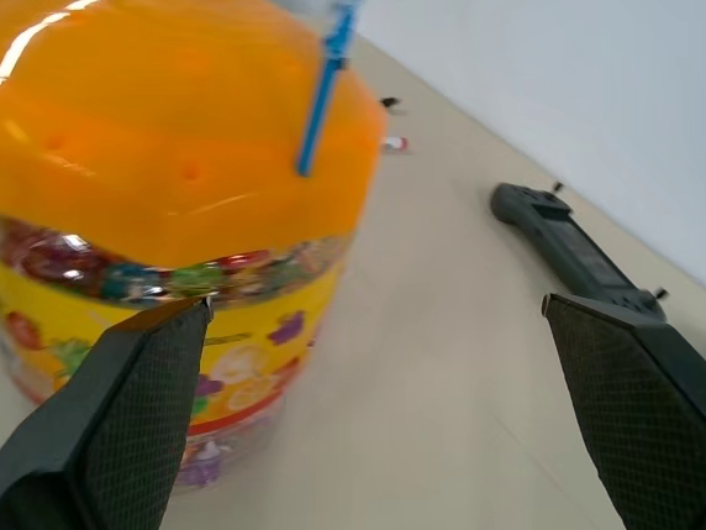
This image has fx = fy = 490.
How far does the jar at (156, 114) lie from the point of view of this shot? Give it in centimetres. 11.2
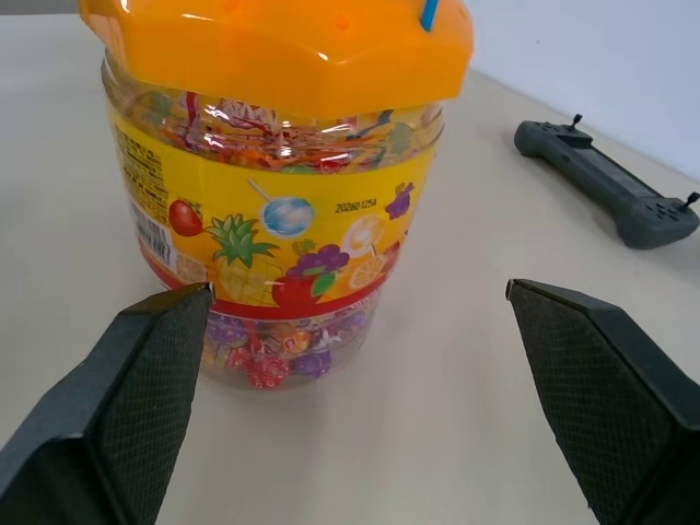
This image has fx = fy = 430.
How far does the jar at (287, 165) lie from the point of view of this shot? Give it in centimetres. 13.2
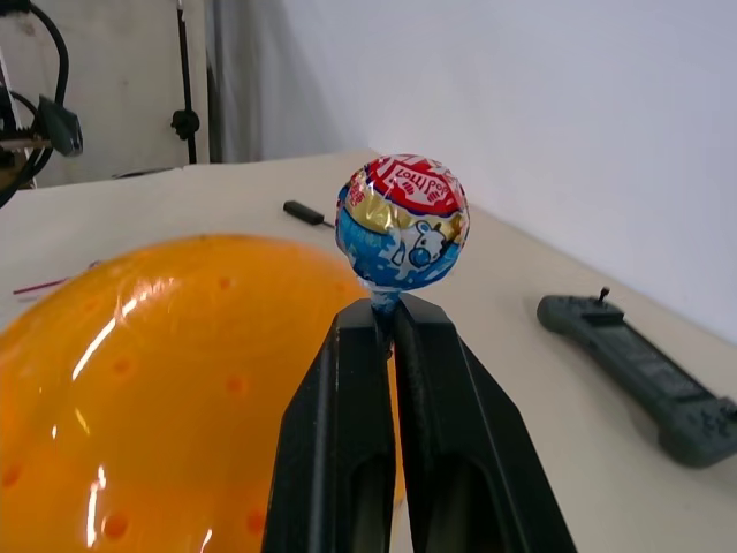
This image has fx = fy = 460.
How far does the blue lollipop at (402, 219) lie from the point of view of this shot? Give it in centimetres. 7.9
